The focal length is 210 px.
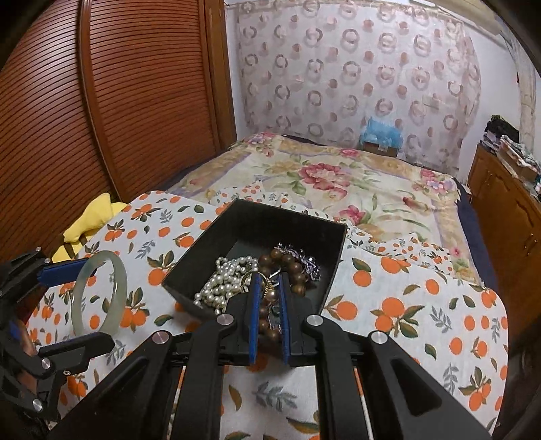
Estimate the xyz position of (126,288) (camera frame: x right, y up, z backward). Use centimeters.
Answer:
(-8.7, -3.6, -10.1)

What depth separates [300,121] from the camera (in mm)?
1821

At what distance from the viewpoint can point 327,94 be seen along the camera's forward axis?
153.4 cm

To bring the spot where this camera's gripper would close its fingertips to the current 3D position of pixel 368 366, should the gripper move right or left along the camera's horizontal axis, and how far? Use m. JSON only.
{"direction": "right", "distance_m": 0.035}

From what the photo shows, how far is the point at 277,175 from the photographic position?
3.200 ft

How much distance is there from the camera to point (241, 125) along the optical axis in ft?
6.95

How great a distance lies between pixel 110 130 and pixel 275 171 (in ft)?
2.63

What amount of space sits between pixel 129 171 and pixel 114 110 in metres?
0.28

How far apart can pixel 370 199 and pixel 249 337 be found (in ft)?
2.81

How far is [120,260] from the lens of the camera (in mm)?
112

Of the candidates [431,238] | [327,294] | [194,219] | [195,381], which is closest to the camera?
[195,381]

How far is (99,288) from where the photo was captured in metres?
0.21

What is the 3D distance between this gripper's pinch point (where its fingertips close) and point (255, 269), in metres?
0.08

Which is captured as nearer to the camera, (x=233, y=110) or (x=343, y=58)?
(x=343, y=58)

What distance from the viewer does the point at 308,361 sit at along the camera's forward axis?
67 mm

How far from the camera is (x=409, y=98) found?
1203 mm

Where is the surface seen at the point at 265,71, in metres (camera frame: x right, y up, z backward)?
(-0.033, 1.514, -1.595)

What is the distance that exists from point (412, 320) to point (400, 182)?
3.161 feet

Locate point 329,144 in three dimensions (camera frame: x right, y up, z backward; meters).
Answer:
(0.585, 0.817, -1.843)

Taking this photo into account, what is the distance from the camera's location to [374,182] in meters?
0.91

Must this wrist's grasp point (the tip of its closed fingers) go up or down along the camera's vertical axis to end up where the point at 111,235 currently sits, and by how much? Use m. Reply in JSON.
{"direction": "up", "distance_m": 0.024}

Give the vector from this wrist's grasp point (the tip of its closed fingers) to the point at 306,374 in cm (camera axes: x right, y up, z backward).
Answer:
(3.1, -8.8, -1.6)

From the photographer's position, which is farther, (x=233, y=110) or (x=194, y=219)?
(x=233, y=110)

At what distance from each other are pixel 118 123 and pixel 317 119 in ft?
5.48

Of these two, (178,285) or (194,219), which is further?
(194,219)

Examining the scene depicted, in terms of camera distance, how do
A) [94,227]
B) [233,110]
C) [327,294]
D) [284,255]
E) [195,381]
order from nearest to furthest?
[195,381] → [327,294] → [284,255] → [94,227] → [233,110]

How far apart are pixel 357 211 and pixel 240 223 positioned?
0.62 meters
